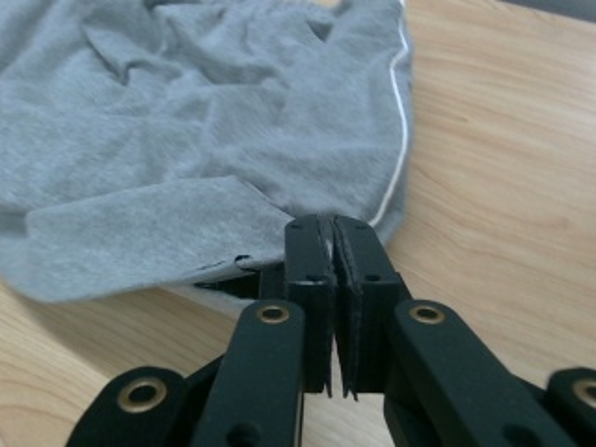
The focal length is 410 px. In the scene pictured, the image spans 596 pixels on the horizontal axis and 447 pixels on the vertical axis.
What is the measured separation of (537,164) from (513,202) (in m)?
0.04

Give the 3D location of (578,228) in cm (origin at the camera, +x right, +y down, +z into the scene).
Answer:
(16.0, 0.3, 23.3)

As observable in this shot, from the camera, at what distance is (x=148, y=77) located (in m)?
0.28

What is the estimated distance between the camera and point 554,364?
0.619 ft

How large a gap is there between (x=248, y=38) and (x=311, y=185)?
0.470 ft

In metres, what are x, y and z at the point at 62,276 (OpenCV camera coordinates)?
(-0.112, 0.025, 0.189)

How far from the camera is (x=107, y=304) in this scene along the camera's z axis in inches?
7.90

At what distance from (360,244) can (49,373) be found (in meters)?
0.17

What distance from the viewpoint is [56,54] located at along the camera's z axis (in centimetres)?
28.9

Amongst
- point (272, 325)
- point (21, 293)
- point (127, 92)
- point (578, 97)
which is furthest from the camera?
point (578, 97)

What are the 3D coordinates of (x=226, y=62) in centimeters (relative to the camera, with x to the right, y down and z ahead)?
(-4.9, -11.0, 27.5)

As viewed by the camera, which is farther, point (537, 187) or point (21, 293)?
point (537, 187)

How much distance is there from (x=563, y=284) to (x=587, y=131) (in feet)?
0.43

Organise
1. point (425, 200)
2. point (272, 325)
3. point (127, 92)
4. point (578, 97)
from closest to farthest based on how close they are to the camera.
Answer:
point (272, 325) < point (425, 200) < point (127, 92) < point (578, 97)

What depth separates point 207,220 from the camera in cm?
19.0

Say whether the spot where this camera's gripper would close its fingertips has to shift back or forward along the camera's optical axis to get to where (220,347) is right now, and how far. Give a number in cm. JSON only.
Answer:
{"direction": "forward", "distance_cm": 7.7}

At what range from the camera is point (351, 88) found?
0.25 metres

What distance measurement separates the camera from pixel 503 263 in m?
0.22

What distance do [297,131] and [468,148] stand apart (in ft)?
0.38

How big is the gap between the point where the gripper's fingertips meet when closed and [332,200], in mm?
98

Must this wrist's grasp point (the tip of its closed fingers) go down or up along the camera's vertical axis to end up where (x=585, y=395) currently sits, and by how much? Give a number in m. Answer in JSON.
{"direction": "down", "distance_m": 0.017}

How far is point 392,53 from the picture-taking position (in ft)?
0.84

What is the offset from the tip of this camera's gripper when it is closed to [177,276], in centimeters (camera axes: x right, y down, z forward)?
(-5.9, 1.7, 6.4)

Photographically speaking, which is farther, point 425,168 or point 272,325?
point 425,168

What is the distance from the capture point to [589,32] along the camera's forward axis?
350 mm

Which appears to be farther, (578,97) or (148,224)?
(578,97)

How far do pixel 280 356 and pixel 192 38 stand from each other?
0.28m
